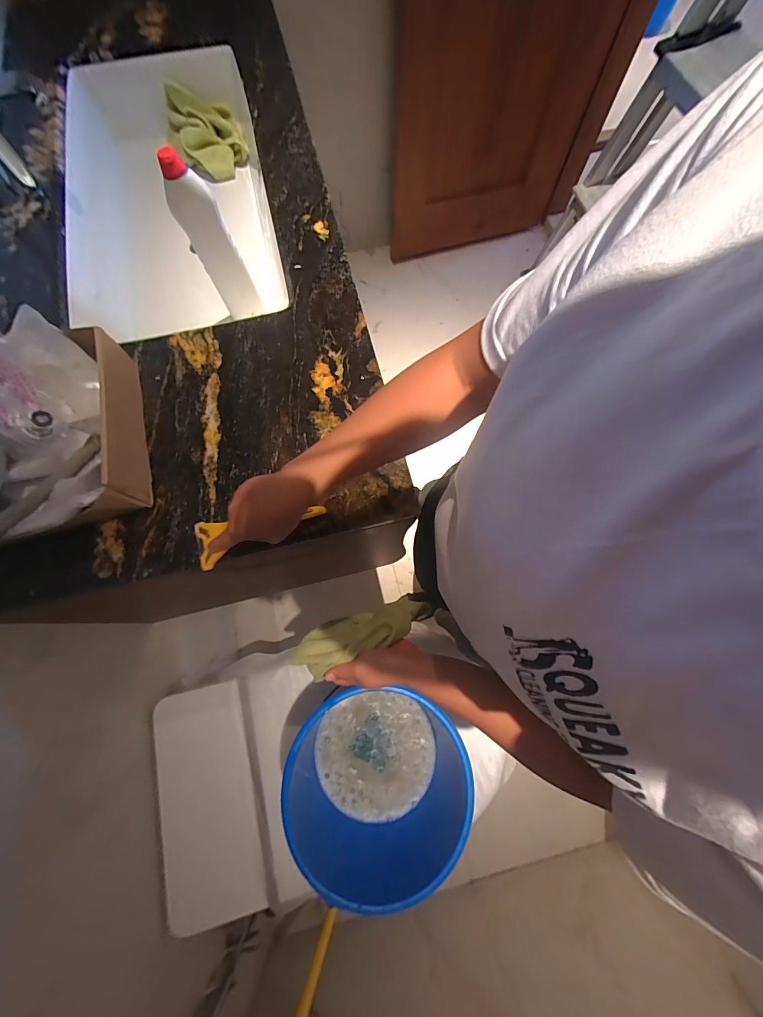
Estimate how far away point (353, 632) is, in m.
0.473
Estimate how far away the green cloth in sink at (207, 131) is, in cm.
85.6
